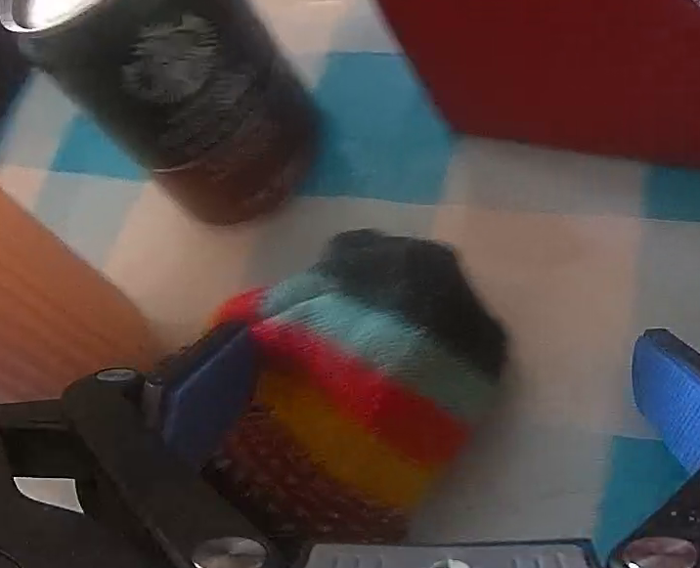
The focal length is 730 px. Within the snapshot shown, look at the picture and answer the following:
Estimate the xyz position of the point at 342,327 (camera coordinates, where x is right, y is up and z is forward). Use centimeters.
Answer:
(-0.2, -0.8, 14.3)

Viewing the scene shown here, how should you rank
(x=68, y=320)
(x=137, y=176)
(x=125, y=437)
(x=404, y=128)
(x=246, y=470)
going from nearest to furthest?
(x=125, y=437) → (x=246, y=470) → (x=68, y=320) → (x=404, y=128) → (x=137, y=176)

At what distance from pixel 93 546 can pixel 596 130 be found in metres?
0.15

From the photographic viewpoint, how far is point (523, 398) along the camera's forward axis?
16.3cm

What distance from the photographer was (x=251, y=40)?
6.93 inches

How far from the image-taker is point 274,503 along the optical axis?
14.1 cm

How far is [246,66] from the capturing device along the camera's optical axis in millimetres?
177

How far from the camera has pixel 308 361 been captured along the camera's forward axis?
0.468ft

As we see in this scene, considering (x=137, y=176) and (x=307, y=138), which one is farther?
(x=137, y=176)

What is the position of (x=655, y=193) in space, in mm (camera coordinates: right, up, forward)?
(75, 21, 169)

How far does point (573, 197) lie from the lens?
7.00 inches

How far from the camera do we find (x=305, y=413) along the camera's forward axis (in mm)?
142

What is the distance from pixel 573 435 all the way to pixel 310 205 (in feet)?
0.33

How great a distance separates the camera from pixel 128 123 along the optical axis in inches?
6.88

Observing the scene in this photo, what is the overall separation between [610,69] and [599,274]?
0.05 meters

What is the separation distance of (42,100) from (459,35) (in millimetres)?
208

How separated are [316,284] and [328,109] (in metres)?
0.09

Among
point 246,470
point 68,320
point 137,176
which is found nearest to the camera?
point 246,470

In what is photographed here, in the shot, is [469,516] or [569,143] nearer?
[469,516]

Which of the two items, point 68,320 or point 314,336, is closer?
point 314,336

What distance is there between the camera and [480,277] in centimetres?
17.9

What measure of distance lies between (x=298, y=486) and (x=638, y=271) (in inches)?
3.59

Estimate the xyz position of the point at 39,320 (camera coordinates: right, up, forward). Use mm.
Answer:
(-71, -10, 158)
